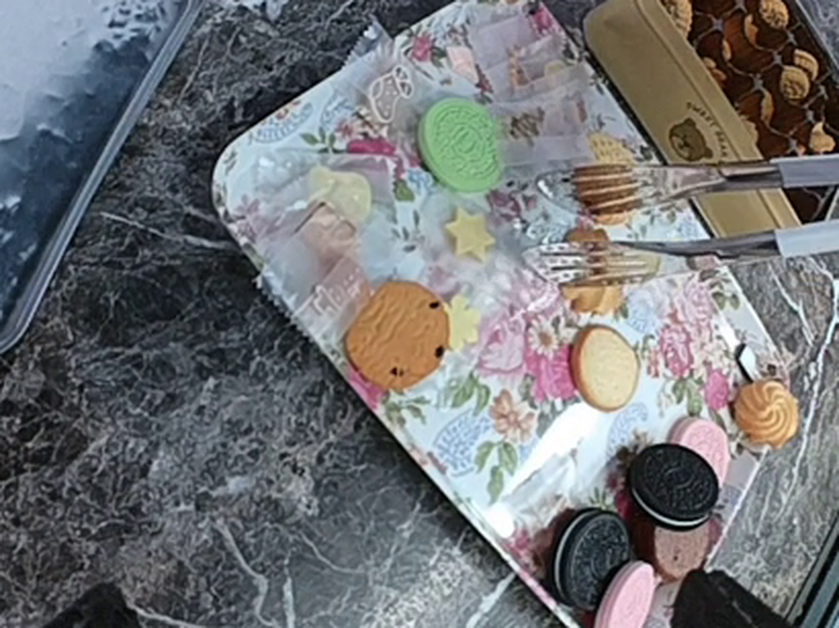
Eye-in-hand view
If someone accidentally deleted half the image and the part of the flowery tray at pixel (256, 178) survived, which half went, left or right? Right
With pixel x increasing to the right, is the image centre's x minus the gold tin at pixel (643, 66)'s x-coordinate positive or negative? Negative
